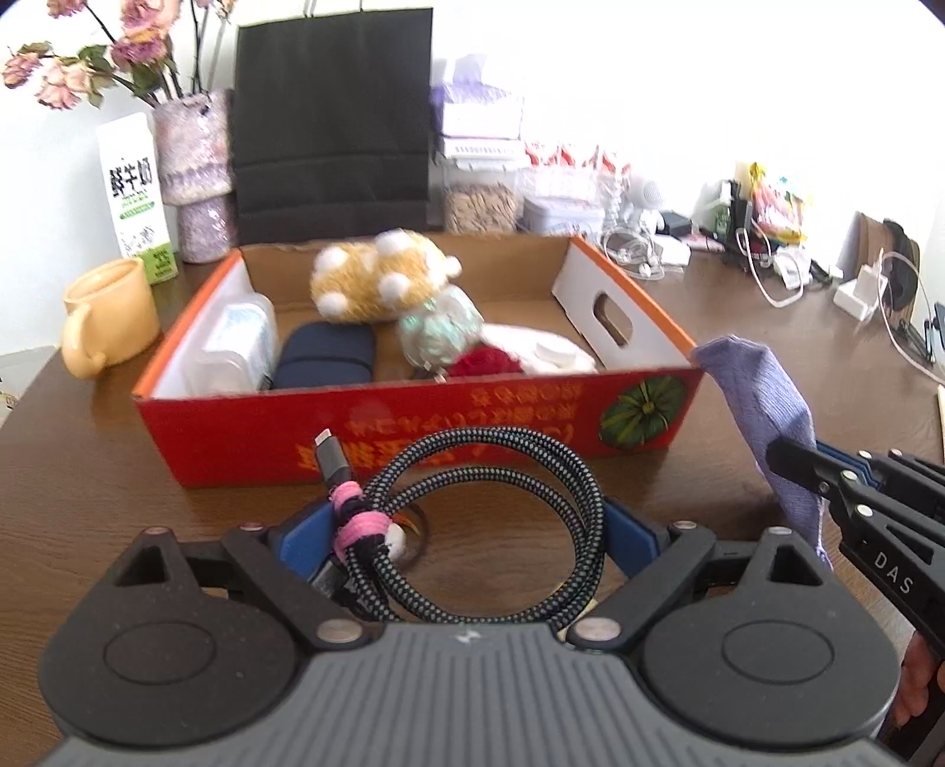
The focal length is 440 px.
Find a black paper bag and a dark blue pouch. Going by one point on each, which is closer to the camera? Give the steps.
Black paper bag: pixel (331, 118), depth ≈ 44.4 cm
Dark blue pouch: pixel (325, 360), depth ≈ 28.5 cm
Compare the depths: 28.5 < 44.4
Answer: dark blue pouch
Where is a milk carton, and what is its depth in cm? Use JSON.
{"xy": [139, 195], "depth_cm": 39.5}
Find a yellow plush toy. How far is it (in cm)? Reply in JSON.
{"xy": [378, 278], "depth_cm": 28.9}
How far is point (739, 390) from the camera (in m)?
0.19
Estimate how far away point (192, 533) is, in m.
0.20
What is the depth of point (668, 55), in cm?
51.4
